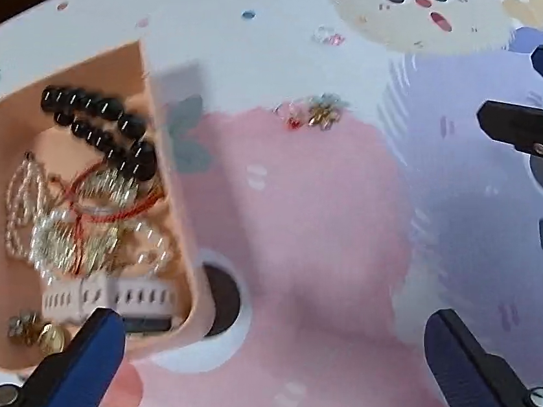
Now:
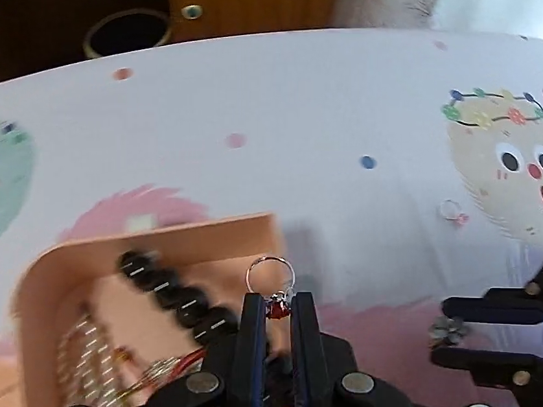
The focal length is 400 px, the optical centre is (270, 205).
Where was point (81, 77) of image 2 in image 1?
[31, 17]
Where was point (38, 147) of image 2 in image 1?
[1, 69]
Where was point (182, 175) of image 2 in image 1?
hidden
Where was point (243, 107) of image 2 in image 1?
[149, 2]
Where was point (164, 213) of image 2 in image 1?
hidden
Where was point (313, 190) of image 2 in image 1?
[200, 41]
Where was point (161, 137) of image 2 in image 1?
[88, 36]
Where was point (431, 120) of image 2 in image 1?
out of view
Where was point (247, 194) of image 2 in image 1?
[148, 54]
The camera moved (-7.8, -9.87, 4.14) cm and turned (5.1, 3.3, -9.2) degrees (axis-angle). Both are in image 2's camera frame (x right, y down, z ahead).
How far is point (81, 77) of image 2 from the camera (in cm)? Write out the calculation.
Match in image 1: (31, 17)
Lens distortion: too large to triangulate
Depth by eye ≈ 28.5 cm
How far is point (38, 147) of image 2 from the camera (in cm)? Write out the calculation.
Match in image 1: (1, 69)
Lens distortion: too large to triangulate
Depth by eye ≈ 25.0 cm
